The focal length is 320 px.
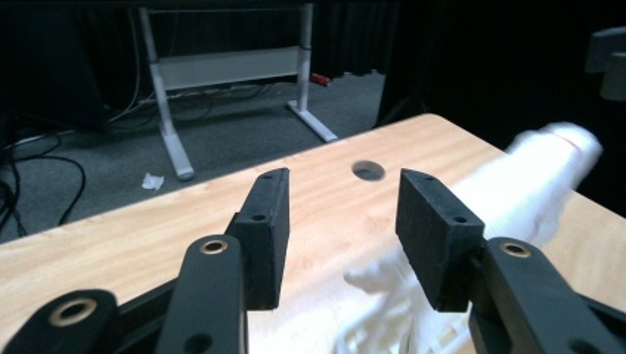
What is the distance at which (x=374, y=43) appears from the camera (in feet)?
8.085

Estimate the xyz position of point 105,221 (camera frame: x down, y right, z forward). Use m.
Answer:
(0.052, -0.234, 0.361)

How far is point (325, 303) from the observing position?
12.11 inches

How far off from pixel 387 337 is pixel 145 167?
1429 millimetres

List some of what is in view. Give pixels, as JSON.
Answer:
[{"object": "white cloth", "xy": [517, 183]}]

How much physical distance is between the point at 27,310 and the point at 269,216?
0.331 meters

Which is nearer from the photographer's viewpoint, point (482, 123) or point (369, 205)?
point (369, 205)

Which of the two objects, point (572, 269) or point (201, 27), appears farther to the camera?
point (201, 27)

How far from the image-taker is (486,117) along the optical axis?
118.7cm

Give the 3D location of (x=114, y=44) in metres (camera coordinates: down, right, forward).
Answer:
(-0.665, -0.997, 1.601)

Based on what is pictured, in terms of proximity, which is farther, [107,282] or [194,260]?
[107,282]

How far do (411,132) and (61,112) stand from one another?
1.514 m

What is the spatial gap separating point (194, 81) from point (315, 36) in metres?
1.005

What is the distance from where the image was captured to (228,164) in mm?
1484

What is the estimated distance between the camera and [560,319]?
0.156 feet

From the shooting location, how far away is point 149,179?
134.0cm

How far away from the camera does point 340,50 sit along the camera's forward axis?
2.345 m

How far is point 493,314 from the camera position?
0.064 meters
